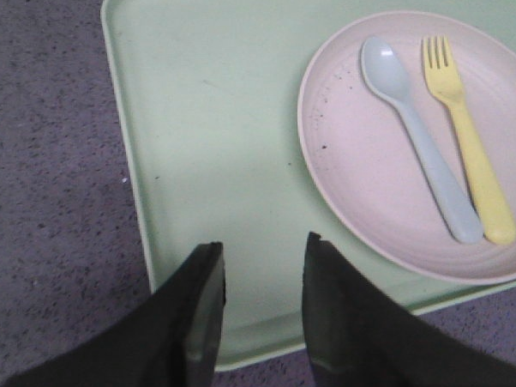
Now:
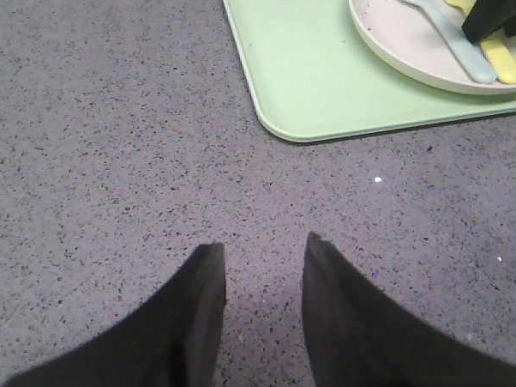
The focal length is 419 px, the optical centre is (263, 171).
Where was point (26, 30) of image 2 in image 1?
out of view
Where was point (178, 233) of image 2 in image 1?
out of view
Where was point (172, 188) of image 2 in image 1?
out of view
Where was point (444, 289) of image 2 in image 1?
out of view
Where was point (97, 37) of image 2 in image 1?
out of view
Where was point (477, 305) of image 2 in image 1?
out of view
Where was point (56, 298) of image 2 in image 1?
out of view
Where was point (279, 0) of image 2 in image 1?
[204, 86]
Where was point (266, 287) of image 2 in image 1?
out of view
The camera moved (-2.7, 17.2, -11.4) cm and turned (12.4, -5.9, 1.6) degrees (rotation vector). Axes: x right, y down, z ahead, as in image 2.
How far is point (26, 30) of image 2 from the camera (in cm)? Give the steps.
Match in image 1: out of view, so can't triangulate
Estimated depth ≈ 36.2 cm
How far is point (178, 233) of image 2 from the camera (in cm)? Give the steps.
Match in image 1: out of view, so can't triangulate
Estimated depth ≈ 26.6 cm
